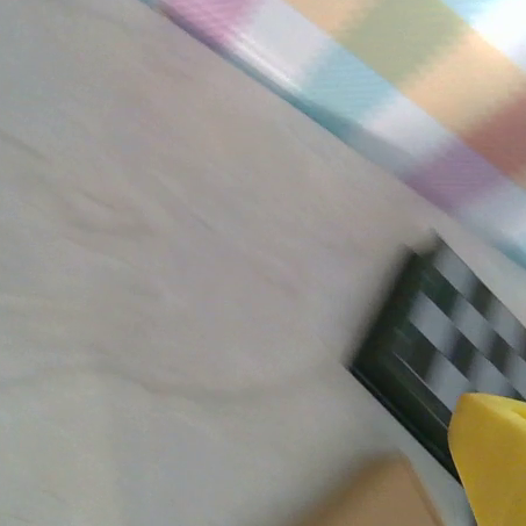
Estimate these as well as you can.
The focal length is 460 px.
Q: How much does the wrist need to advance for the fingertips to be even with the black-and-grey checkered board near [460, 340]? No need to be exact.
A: About 28cm.
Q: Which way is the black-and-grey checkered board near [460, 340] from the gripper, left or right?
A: Right.
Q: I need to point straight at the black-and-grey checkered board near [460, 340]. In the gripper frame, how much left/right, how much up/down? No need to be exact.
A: Right: 23cm and down: 19cm.
